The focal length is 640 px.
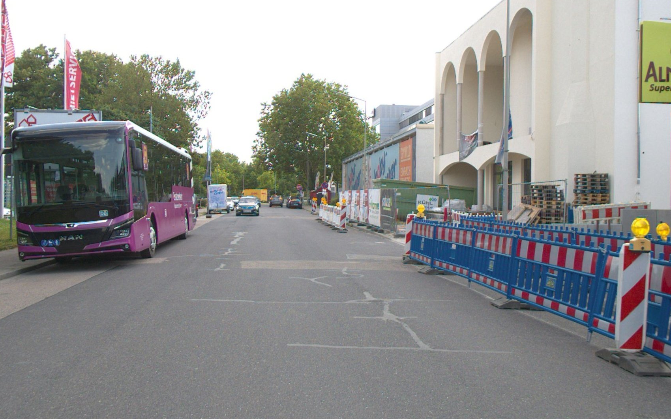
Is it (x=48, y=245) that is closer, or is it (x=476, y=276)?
(x=476, y=276)

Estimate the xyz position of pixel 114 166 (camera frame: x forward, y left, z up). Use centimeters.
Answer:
(1550, 540, 101)

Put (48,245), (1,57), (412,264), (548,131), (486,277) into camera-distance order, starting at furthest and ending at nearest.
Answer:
(1,57)
(548,131)
(412,264)
(48,245)
(486,277)

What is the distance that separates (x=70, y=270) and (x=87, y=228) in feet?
3.04

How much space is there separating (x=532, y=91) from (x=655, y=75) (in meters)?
16.2

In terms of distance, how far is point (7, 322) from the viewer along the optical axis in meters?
7.80

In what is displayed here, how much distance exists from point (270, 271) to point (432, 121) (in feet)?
137

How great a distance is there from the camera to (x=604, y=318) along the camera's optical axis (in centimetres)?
732

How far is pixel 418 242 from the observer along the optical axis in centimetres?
1584

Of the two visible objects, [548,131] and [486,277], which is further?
[548,131]

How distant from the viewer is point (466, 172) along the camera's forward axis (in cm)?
4724

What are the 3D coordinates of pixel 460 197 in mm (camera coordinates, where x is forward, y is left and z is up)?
(39000, -7648, 693)

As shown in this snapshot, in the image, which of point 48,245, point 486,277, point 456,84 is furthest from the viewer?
point 456,84

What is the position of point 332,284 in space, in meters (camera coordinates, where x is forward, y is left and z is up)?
(10.99, 0.04, -1.23)

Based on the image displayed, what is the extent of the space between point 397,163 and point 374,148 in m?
14.4

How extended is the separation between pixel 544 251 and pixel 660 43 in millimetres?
7679

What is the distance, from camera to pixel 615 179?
24444 millimetres

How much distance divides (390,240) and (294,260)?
8.67m

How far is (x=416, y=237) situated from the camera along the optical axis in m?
15.9

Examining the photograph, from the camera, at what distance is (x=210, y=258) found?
15.2 m

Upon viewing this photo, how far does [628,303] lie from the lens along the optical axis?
6.38 metres

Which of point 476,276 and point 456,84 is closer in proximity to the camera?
point 476,276

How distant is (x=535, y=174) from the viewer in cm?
2979
